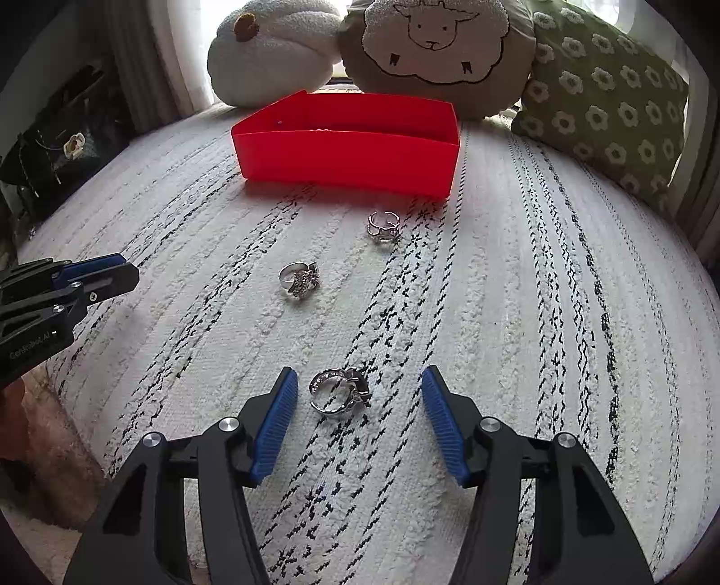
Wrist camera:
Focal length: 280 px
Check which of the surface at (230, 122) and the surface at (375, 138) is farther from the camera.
That would be the surface at (230, 122).

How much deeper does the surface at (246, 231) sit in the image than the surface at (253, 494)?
That's about 10.4 centimeters.

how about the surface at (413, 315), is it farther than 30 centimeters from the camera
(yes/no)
no

